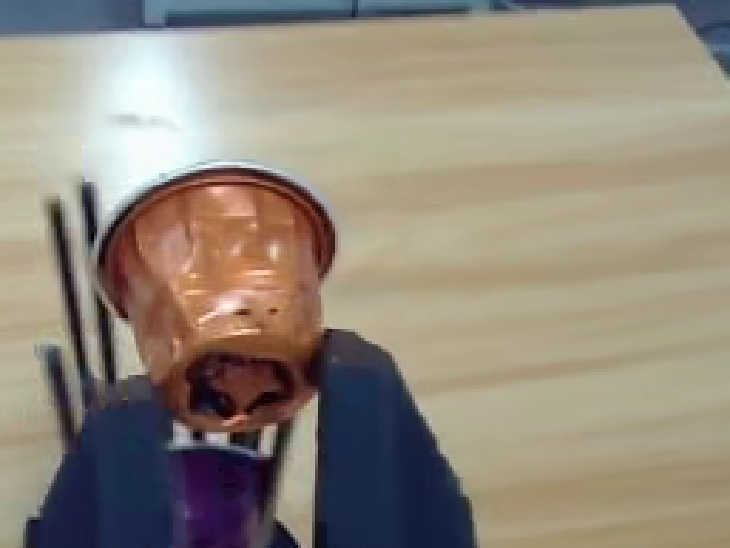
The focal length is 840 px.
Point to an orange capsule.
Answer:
(220,279)

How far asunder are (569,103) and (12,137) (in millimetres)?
322

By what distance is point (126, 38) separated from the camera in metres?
0.503

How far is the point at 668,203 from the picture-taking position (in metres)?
0.503

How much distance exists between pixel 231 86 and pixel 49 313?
186mm

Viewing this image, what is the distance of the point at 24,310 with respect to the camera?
0.370 metres

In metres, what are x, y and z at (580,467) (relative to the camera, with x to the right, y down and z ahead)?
(0.094, 0.085, 0.379)

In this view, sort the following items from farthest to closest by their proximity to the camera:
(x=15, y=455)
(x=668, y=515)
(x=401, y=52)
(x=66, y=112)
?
(x=401, y=52) → (x=66, y=112) → (x=668, y=515) → (x=15, y=455)

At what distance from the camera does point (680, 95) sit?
56.8 centimetres

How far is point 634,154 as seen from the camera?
1.720ft

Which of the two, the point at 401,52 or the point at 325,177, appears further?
the point at 401,52

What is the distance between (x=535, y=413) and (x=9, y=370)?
0.774ft

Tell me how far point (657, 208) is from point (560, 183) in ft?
0.175

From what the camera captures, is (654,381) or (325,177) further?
(325,177)

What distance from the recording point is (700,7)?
7.027 ft

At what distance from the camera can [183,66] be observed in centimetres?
49.8

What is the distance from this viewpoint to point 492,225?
46.4 cm

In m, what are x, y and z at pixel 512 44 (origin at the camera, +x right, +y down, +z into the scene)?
(0.089, -0.140, 0.571)
